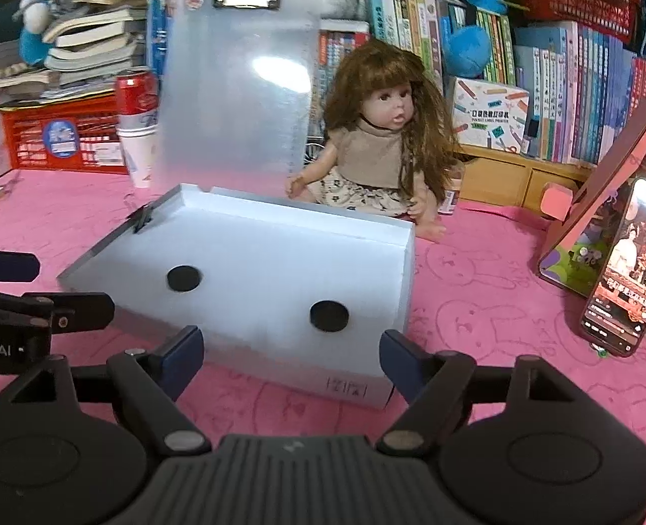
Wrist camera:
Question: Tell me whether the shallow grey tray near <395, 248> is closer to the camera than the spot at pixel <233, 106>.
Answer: yes

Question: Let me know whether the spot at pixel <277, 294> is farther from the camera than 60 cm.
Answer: no

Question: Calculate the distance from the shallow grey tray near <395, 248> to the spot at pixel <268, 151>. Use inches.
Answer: ~8.7 in

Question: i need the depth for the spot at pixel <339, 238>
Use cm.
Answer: ~42.6 cm

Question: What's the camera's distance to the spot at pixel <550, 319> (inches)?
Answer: ~13.3 in

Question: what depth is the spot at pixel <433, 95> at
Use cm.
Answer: ~42.6 cm

